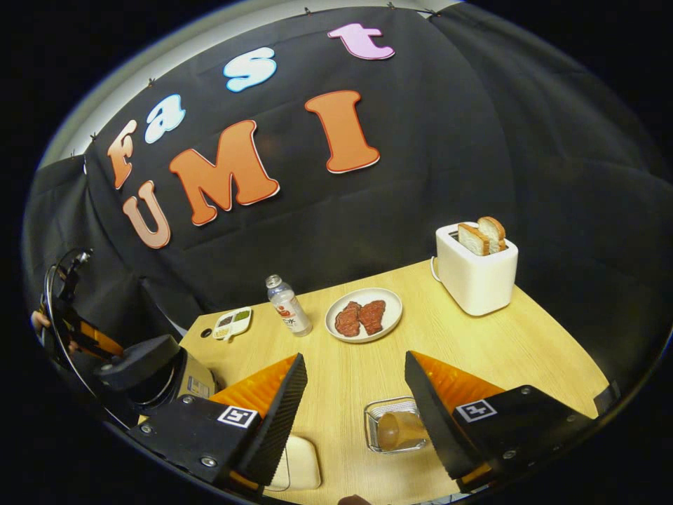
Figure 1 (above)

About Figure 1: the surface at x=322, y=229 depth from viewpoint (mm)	696
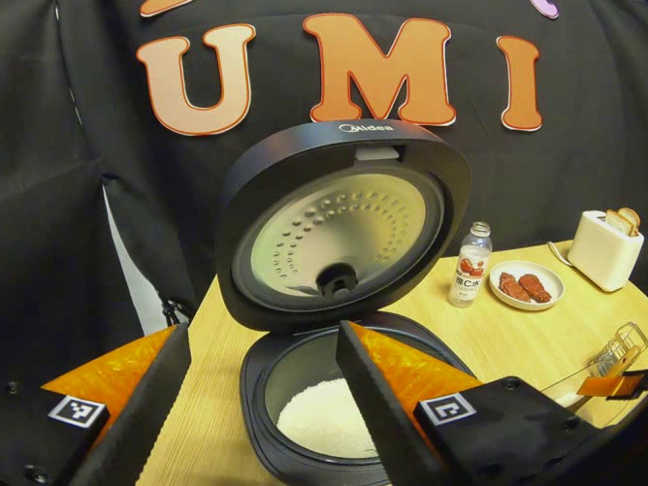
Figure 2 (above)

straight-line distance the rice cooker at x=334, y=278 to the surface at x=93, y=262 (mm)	758
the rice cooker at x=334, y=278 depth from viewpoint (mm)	304
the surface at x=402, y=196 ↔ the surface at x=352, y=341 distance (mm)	151
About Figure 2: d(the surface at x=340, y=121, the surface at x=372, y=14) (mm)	591
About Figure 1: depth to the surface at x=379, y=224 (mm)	682
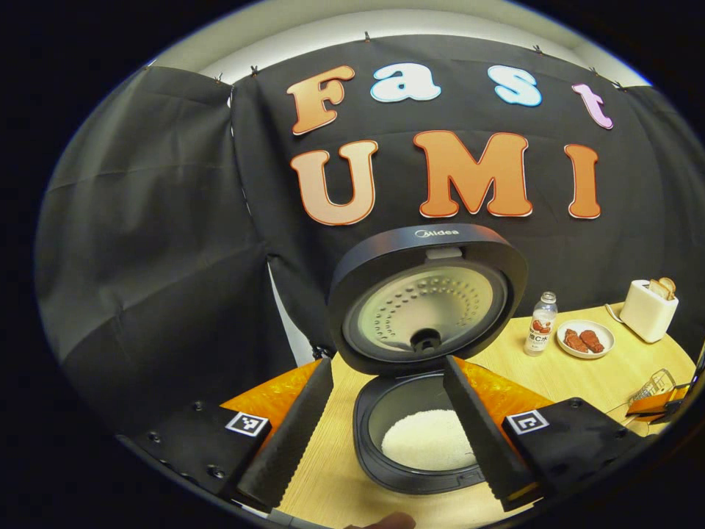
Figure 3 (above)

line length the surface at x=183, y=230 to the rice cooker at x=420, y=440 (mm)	807
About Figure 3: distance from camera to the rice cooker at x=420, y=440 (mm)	260
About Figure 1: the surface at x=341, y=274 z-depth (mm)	766
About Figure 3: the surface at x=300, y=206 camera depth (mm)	842
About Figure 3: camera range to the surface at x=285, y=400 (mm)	92
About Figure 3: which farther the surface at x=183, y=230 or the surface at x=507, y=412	surface at x=183, y=230
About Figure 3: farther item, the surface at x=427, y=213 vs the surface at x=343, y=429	surface at x=427, y=213
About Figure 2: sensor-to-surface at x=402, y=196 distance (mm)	245
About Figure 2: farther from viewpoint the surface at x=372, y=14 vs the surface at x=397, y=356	surface at x=372, y=14
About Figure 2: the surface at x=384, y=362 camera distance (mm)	118
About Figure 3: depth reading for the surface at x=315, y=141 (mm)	713
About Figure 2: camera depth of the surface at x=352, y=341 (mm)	137
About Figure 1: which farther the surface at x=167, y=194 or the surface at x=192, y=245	surface at x=192, y=245
